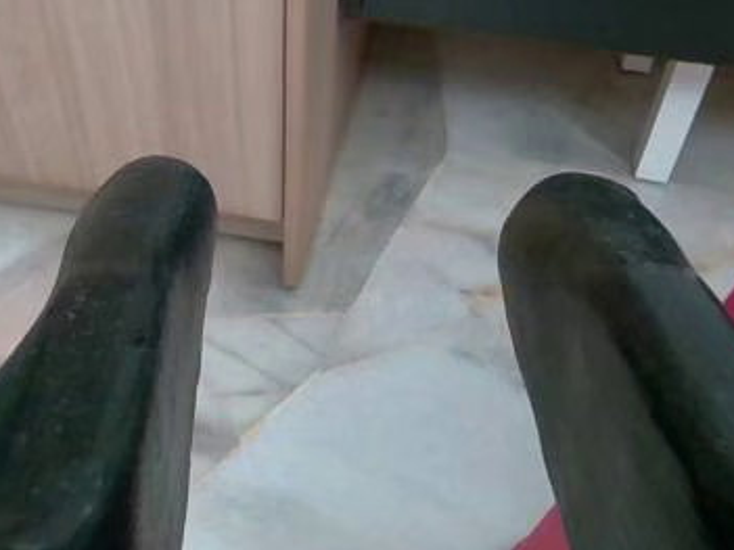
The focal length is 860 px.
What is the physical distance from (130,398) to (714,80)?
4.170 ft

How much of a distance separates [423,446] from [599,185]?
0.670 metres

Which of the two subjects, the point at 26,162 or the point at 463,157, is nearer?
the point at 26,162

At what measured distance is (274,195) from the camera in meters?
0.775

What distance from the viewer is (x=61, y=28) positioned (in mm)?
670

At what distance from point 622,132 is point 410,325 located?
1.427ft

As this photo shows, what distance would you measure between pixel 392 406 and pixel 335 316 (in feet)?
0.372

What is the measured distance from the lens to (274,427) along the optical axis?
751 mm

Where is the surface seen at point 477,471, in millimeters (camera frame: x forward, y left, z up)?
(741, -91, -163)

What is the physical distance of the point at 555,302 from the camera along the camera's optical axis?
3.64 inches

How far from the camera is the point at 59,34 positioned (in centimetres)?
67.6

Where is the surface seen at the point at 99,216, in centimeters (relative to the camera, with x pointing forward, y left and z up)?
(8.9, 2.9, 0.6)

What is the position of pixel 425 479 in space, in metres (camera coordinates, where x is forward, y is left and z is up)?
(0.730, -0.047, -0.168)

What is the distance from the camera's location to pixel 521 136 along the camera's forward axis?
107.2cm

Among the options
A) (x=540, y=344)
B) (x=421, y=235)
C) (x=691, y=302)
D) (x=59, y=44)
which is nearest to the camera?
(x=691, y=302)

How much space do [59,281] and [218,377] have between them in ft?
2.355

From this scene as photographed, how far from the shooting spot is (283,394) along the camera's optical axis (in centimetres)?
77.5

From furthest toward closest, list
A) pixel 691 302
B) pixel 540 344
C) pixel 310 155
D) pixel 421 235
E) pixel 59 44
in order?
pixel 421 235 > pixel 310 155 > pixel 59 44 > pixel 540 344 > pixel 691 302

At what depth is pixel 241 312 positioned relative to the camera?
835mm

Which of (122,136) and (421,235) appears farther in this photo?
(421,235)

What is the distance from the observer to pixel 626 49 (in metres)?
0.801

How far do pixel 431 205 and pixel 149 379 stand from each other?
913mm

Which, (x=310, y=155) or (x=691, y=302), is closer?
(x=691, y=302)
